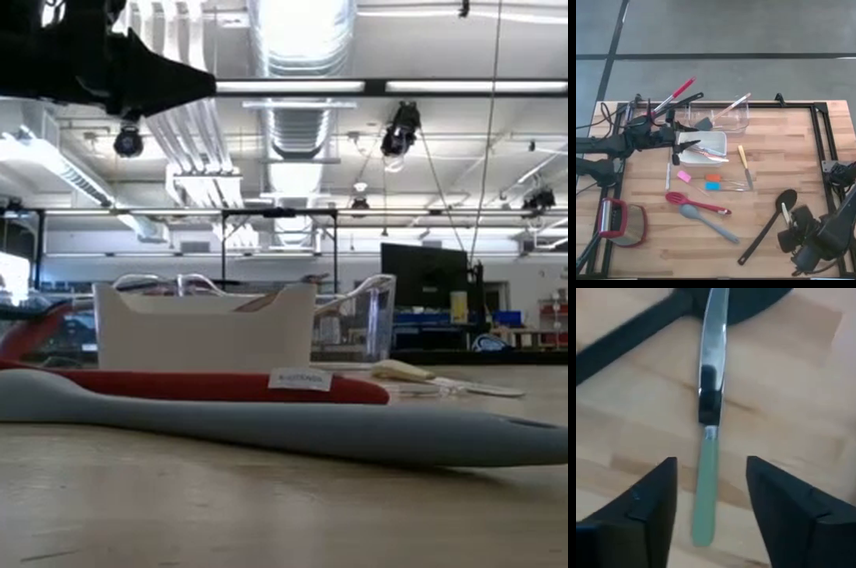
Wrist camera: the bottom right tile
The green-handled steel knife located at [708, 428] — how far ahead of the fingertips along the approach axis (m)?
Around 0.093 m
